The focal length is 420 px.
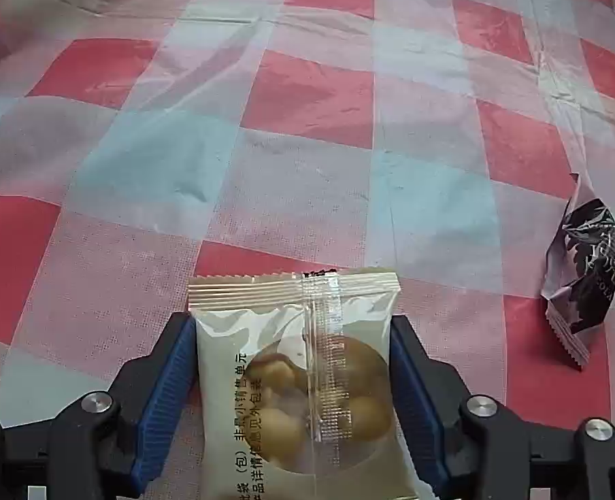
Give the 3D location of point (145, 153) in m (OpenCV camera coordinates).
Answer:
(-0.065, -0.038, 0.156)

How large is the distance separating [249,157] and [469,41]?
172mm

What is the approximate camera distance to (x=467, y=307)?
5.70 inches

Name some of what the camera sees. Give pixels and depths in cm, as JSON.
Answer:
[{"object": "cream nut packet", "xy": [301, 409], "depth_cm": 10.4}, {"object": "checked bench", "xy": [295, 99], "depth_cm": 18.1}]

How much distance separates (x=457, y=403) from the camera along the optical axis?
81 millimetres

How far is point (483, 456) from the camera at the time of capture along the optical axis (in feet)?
0.216

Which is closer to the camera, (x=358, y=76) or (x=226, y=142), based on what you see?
(x=226, y=142)

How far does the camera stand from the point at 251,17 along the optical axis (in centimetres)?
21.0

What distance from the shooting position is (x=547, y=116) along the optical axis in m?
0.207

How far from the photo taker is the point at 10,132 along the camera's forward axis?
15.0 cm

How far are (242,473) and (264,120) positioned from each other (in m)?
0.136

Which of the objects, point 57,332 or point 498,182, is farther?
point 498,182

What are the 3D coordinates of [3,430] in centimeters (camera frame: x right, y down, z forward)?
(-6.1, 3.9, 6.4)

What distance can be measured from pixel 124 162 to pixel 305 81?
0.092m

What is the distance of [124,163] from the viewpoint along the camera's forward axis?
15.2cm

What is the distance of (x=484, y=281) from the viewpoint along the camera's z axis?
150 millimetres

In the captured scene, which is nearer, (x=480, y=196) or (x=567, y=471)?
(x=567, y=471)

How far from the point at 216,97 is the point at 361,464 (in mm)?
156
